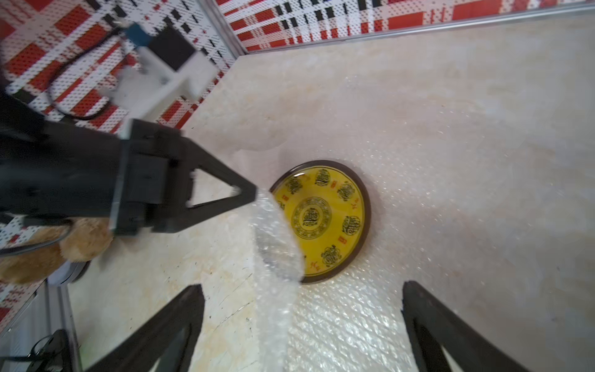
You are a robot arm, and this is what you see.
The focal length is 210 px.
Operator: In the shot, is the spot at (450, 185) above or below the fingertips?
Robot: Above.
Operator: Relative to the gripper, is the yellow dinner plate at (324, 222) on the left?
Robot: No.
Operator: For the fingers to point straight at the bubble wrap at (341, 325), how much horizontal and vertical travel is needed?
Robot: Right by 4.3 centimeters and down by 12.3 centimeters.
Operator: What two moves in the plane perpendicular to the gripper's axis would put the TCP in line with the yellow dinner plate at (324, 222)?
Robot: Right by 3.3 centimeters and down by 7.0 centimeters.
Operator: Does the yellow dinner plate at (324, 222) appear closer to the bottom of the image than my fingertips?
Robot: No.
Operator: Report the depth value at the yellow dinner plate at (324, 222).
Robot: 26.3 centimeters.
